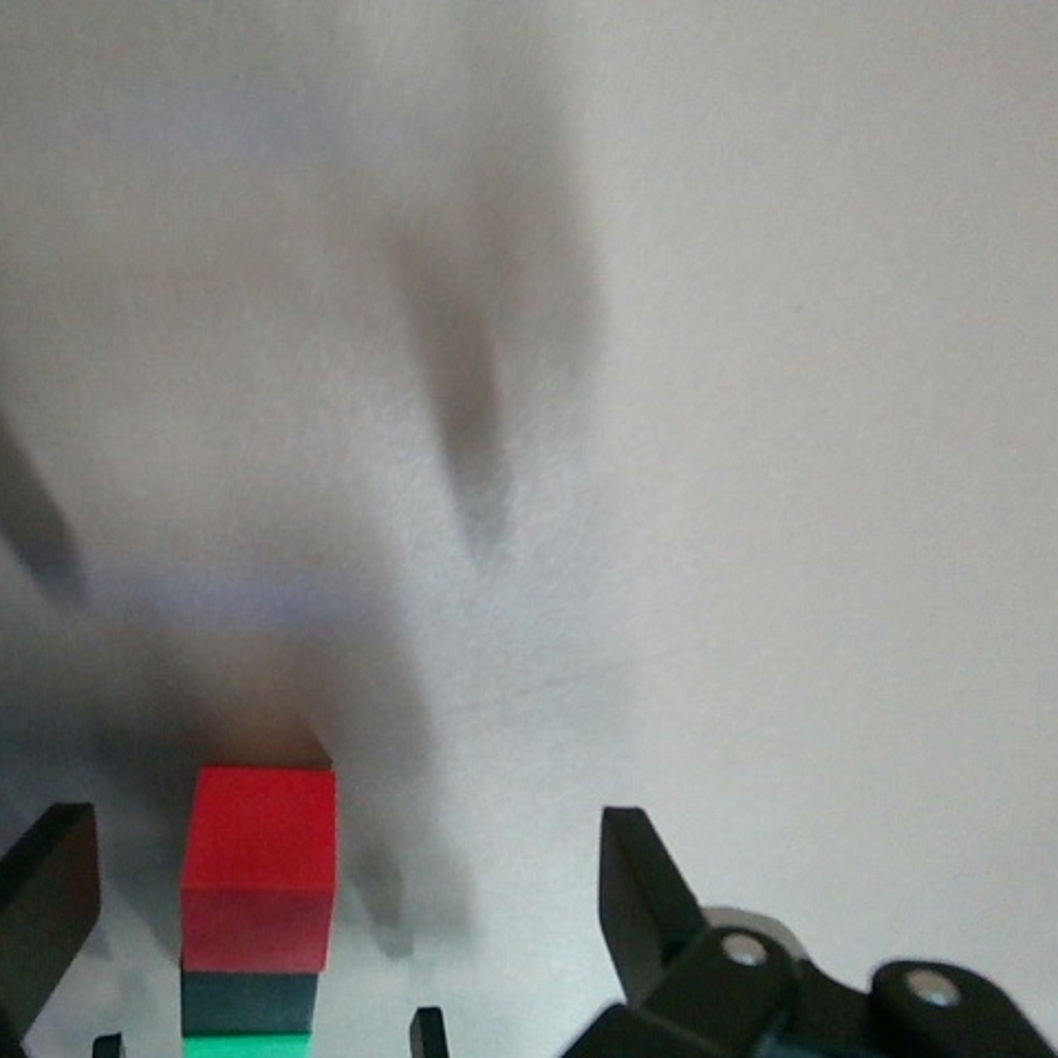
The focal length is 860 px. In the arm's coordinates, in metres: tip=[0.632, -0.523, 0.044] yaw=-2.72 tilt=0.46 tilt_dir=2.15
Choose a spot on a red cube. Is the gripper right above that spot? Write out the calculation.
Red cube: pixel (261, 843)
Where the gripper would land: (344, 691)
Gap right in the picture ≈ -0.020 m
Gap up in the picture ≈ -0.020 m
Picture right, in the arm's axes = (cos(yaw), sin(yaw)) = (cos(-2.72), sin(-2.72)) = (-0.912, -0.409)
Picture up, in the arm's axes = (-sin(yaw), cos(yaw)) = (0.409, -0.912)
Move = gap right × picture right + gap up × picture up = -0.020 × (-0.912, -0.409) + (-0.020) × (0.409, -0.912) = (0.010, 0.026) m
New position = tip + move = (0.632, -0.523) + (0.010, 0.026) = (0.642, -0.497) m
Length of the move = √(0.010² + 0.026²) = 0.028 m
Lined up (within 0.02 m)? 0.028 ≥ 0.02, so no
